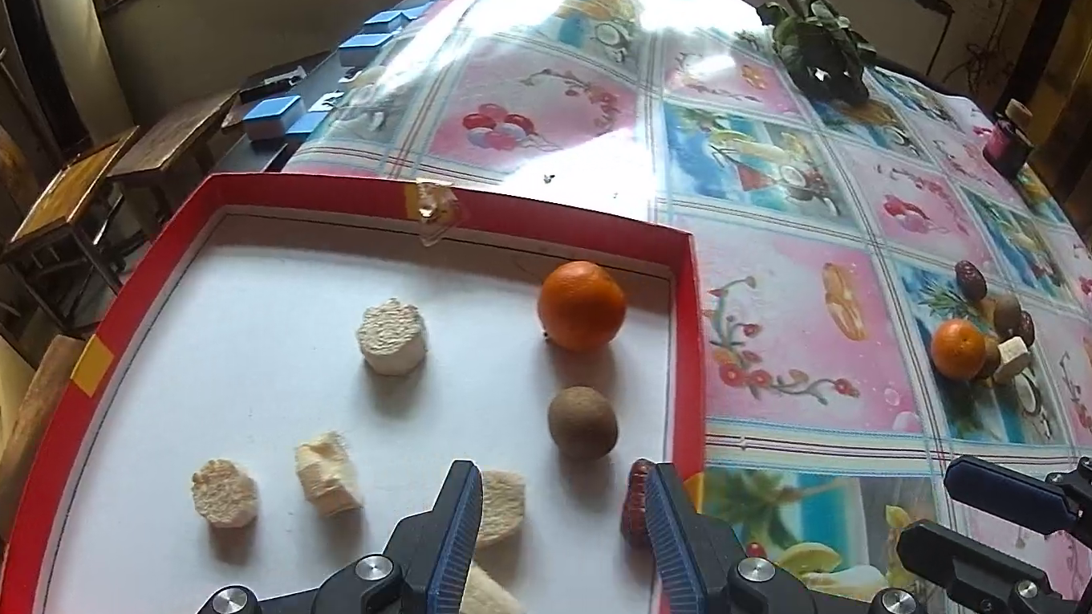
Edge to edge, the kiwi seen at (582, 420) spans 2.4 cm.
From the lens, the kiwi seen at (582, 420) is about 16.4 cm away.
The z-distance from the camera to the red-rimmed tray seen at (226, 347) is 18.5 cm.
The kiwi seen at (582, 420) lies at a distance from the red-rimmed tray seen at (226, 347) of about 16.1 cm.
